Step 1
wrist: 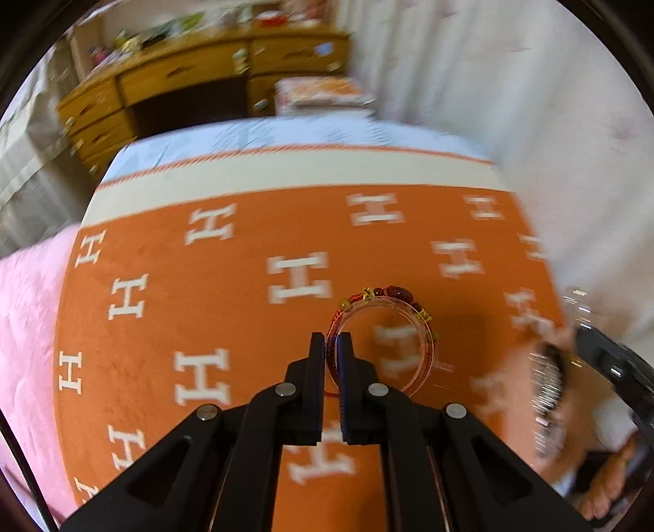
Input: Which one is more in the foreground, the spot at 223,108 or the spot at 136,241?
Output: the spot at 136,241
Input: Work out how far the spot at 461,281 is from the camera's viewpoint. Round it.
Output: 24 cm
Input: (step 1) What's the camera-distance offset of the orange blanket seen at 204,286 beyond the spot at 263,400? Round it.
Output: 13 cm
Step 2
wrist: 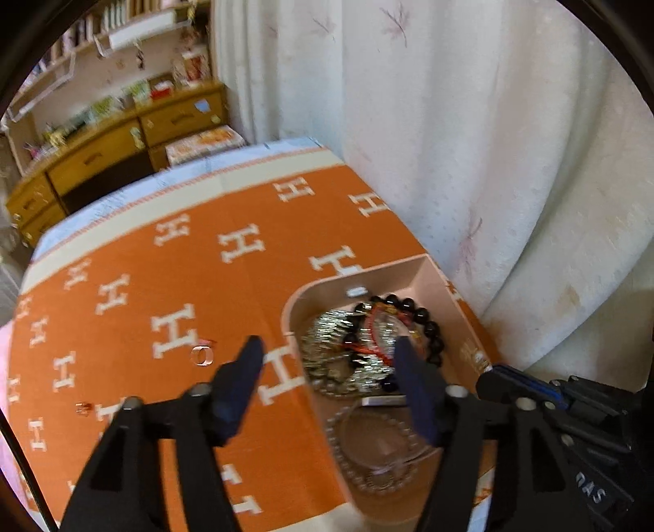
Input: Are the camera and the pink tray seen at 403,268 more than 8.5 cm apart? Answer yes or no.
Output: yes
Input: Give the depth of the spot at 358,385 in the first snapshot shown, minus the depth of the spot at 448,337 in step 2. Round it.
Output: -11 cm
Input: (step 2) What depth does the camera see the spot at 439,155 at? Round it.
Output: 23 cm
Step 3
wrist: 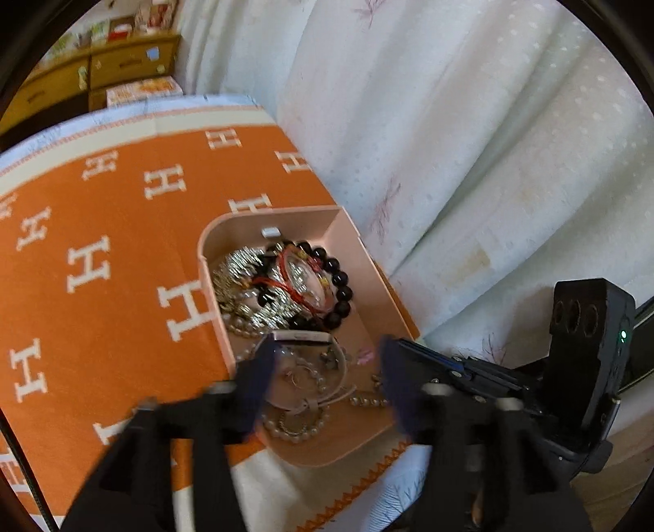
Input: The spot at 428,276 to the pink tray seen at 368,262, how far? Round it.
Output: 7 cm
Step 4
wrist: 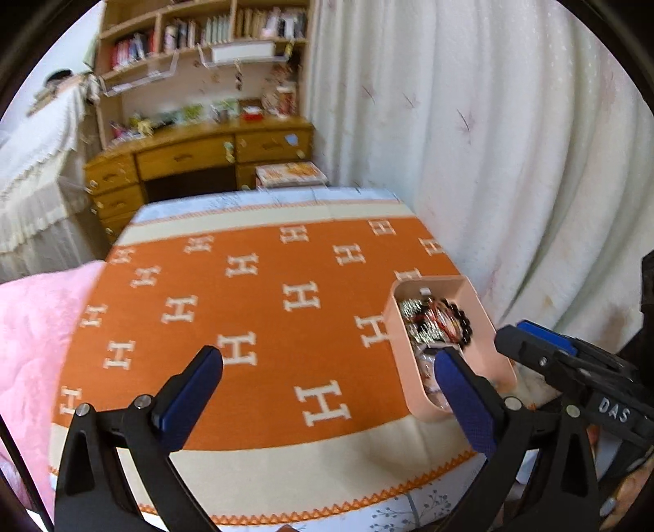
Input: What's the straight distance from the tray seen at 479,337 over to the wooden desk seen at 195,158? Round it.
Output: 118 cm
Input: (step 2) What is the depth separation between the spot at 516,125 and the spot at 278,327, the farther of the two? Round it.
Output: 9 cm
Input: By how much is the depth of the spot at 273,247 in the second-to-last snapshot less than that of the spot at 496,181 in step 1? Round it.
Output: 12 cm
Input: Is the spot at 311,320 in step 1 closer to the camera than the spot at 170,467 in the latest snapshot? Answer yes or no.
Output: no
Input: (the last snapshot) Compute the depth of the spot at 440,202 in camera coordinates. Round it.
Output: 44 cm
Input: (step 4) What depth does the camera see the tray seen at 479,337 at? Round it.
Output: 29 cm
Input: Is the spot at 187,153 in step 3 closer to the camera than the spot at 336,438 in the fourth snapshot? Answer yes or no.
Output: no
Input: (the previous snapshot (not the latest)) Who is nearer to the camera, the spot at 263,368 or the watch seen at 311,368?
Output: the spot at 263,368
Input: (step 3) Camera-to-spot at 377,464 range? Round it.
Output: 16 cm
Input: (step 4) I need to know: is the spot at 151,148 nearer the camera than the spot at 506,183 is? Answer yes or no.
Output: no
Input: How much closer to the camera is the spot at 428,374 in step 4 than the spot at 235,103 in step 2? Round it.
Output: 45 cm
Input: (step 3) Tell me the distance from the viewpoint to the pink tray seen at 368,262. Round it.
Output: 21 cm
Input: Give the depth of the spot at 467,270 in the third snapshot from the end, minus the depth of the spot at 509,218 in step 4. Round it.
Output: -7 cm
